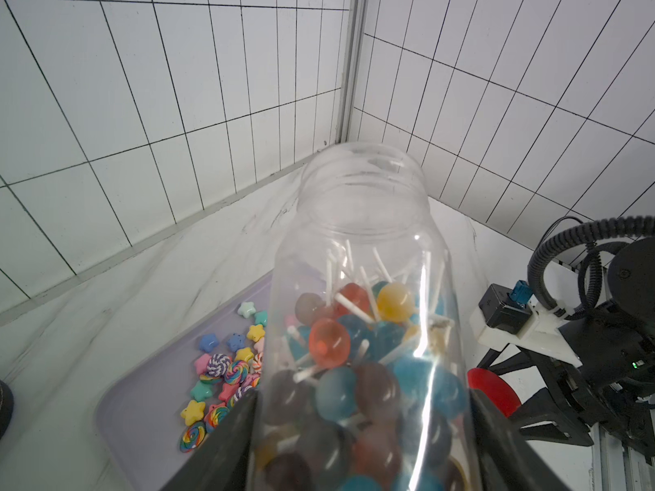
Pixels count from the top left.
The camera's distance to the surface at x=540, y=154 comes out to 57 cm.
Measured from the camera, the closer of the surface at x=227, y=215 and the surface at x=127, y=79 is the surface at x=127, y=79.
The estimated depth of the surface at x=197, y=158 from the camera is 52 cm.
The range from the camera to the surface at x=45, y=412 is 32 cm.
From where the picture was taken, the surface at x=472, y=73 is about 58 cm away.
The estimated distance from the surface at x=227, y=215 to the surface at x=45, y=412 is 33 cm.
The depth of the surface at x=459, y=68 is 59 cm.
